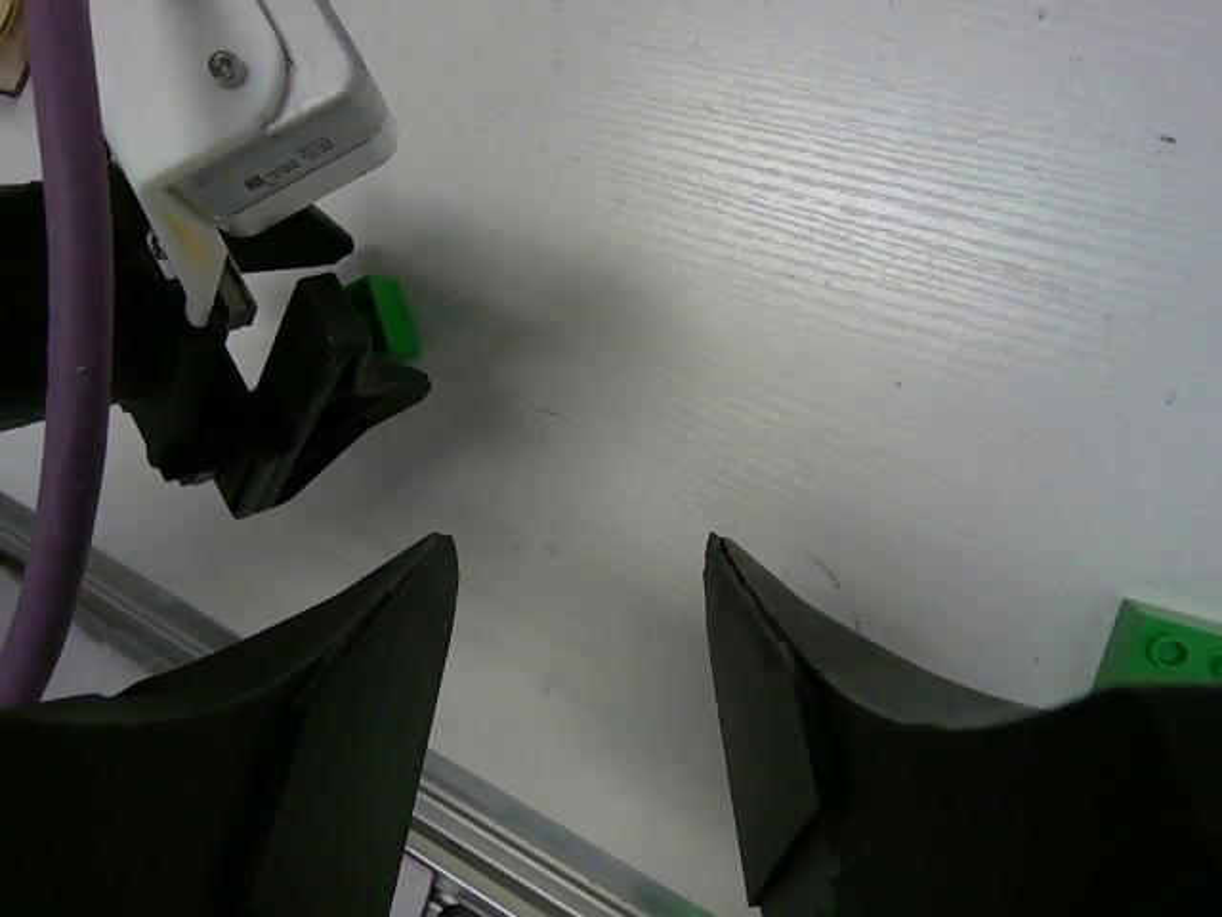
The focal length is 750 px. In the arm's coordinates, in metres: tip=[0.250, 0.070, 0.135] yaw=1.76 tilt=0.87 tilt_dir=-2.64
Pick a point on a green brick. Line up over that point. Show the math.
Green brick: at (1169, 648)
Where the gripper would land: (712, 495)
Gap right in the picture ≈ 0.135 m
Gap up in the picture ≈ -0.035 m
Picture right, in the arm's axes = (cos(yaw), sin(yaw)) = (cos(1.76), sin(1.76)) = (-0.188, 0.982)
Picture up, in the arm's axes = (-sin(yaw), cos(yaw)) = (-0.982, -0.188)
Move = gap right × picture right + gap up × picture up = 0.135 × (-0.188, 0.982) + (-0.035) × (-0.982, -0.188) = (0.009, 0.139) m
Target = tip + move = (0.250, 0.070) + (0.009, 0.139) = (0.259, 0.209) m
Length of the move = √(0.009² + 0.139²) = 0.139 m
Already lined up (within 0.02 m)? 0.139 ≥ 0.02, so no
